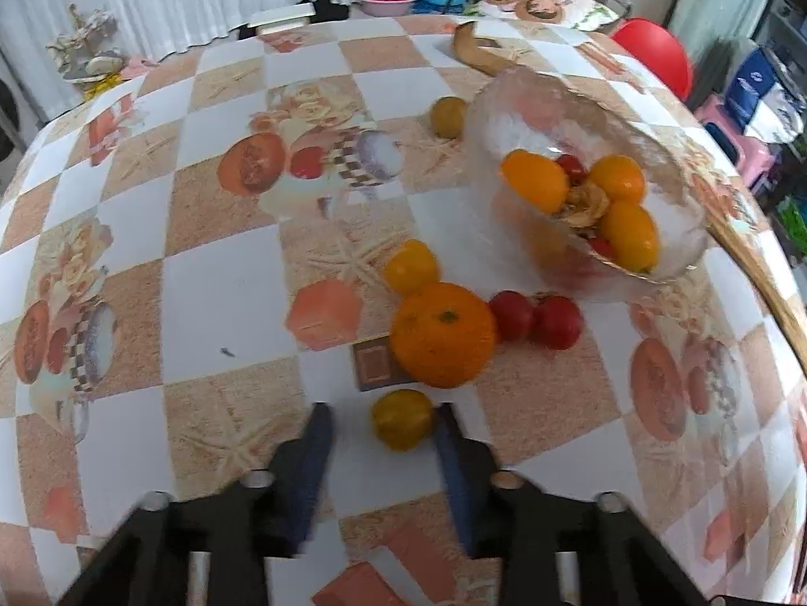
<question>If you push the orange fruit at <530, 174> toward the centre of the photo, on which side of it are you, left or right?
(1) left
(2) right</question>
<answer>2</answer>
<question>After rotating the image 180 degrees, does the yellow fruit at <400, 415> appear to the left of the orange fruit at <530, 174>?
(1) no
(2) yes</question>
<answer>1</answer>
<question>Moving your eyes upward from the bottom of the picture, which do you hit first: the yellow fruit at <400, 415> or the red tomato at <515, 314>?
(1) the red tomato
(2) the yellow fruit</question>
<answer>2</answer>
